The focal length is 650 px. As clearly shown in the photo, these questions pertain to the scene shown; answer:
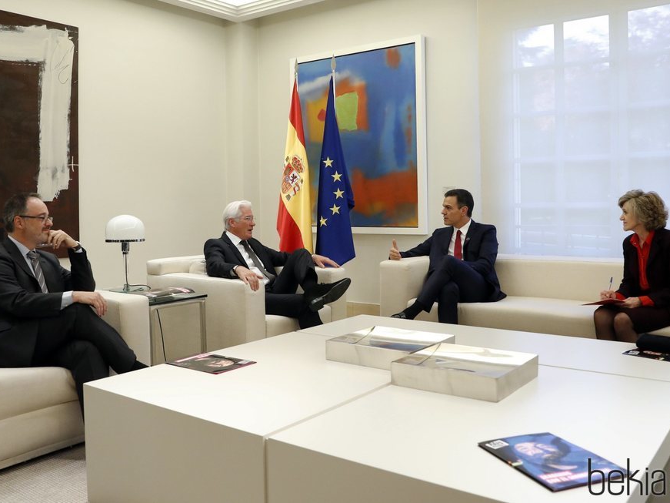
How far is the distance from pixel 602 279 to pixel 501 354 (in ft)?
8.11

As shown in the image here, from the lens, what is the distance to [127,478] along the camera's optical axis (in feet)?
6.48

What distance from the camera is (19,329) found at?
3012 mm

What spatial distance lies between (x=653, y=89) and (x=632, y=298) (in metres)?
1.84

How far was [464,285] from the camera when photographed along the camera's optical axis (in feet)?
14.8

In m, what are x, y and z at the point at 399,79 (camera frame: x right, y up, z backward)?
(0.59, 1.58, -5.93)

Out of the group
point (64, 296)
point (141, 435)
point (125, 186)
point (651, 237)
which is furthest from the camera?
point (125, 186)

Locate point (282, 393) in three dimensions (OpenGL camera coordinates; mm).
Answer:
(-167, -453, -2069)

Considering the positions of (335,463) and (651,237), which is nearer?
(335,463)

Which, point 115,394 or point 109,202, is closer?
point 115,394

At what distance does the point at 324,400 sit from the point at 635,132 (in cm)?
387

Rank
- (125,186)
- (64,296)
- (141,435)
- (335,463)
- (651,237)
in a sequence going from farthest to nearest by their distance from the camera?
(125,186), (651,237), (64,296), (141,435), (335,463)

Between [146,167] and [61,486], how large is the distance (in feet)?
13.0

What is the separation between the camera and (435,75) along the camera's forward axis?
579 cm

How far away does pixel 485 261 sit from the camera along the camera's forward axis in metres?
4.71

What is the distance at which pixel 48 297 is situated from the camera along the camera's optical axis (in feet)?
10.0

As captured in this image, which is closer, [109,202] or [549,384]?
[549,384]

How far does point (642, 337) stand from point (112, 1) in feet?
17.1

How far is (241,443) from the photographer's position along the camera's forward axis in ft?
5.57

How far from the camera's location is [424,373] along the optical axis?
6.90ft

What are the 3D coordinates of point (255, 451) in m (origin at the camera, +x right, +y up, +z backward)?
(-0.20, -0.51, -1.66)

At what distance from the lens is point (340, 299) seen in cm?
465

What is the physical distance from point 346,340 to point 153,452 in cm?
92
